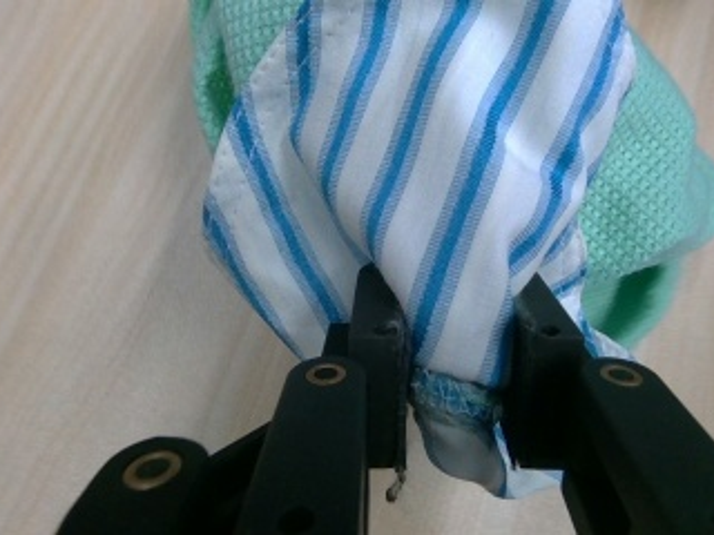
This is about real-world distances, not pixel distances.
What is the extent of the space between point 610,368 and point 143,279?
5.05 inches

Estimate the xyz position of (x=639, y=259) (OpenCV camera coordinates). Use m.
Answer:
(0.065, -0.002, 0.106)

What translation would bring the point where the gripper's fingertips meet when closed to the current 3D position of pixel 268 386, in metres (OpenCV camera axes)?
(-0.046, 0.029, 0.033)

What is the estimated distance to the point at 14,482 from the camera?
0.14 metres

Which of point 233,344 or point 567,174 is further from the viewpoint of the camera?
point 233,344

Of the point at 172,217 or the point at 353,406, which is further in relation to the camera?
the point at 172,217

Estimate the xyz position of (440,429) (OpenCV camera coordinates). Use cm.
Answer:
(1.5, 3.0, 8.8)

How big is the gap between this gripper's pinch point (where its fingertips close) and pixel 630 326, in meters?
0.07

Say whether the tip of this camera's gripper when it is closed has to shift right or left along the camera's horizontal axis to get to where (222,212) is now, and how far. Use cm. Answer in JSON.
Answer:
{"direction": "left", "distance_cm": 4.7}

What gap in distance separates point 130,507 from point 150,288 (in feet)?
0.34

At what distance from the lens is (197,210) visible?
0.15 metres

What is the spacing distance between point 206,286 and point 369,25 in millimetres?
93

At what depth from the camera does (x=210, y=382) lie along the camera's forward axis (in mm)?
144

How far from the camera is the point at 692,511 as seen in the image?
0.04 meters

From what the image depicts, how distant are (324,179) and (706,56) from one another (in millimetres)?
171

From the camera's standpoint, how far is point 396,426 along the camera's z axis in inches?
3.14

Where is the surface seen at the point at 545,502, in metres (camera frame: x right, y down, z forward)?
(0.057, 0.071, 0.141)

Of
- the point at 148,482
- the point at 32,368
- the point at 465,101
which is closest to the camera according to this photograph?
the point at 148,482

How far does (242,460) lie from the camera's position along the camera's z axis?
2.67 inches

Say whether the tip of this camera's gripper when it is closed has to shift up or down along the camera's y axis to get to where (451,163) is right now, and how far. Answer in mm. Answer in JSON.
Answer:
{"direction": "up", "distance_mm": 24}

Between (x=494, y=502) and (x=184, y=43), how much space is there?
0.17m

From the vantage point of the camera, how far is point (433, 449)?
9.0 centimetres

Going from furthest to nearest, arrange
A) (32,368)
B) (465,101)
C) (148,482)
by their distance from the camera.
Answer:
(32,368), (465,101), (148,482)

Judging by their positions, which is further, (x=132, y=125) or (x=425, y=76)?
(x=132, y=125)

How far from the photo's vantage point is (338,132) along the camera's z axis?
0.09 m

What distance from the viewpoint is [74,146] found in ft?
0.51
